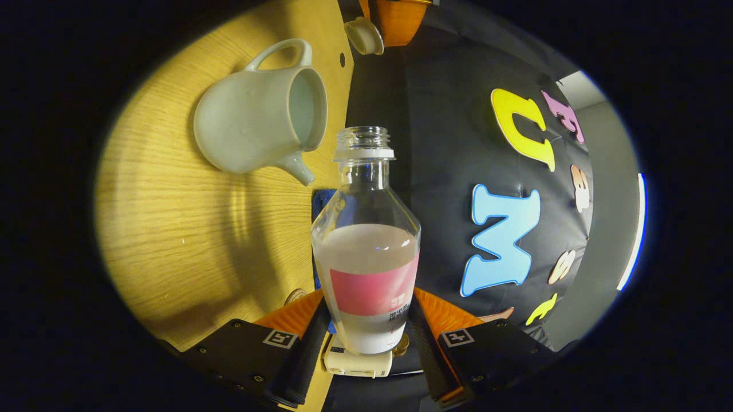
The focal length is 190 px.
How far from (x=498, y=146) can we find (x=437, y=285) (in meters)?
0.488

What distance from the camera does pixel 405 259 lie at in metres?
0.085

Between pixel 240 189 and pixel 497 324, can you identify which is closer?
pixel 497 324

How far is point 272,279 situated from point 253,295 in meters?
0.040

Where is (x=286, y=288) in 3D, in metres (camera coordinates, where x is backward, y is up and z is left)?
(-0.211, -0.121, 0.113)

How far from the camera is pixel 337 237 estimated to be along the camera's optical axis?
0.271 feet

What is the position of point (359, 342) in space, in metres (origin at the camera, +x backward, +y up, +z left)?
(-0.103, -0.114, 0.006)

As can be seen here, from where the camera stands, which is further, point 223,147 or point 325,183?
point 325,183

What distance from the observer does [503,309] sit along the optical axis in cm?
45.0

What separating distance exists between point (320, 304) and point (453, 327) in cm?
8.8

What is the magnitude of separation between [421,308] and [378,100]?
0.520 metres

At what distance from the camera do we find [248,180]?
144mm

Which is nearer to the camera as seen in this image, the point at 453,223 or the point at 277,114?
the point at 277,114

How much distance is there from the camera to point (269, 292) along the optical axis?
6.77 inches

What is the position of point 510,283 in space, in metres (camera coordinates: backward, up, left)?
(-0.436, -0.290, -0.501)

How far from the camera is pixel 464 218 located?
16.67 inches

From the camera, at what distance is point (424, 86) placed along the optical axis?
38.9 cm

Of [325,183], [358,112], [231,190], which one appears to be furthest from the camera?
[358,112]

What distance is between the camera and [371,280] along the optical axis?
0.267 feet

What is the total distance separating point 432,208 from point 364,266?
385 millimetres

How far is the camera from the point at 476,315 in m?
0.460

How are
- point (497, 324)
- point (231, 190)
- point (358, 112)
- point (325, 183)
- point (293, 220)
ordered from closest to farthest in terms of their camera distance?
point (497, 324)
point (231, 190)
point (293, 220)
point (325, 183)
point (358, 112)

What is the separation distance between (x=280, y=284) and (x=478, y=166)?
517 millimetres
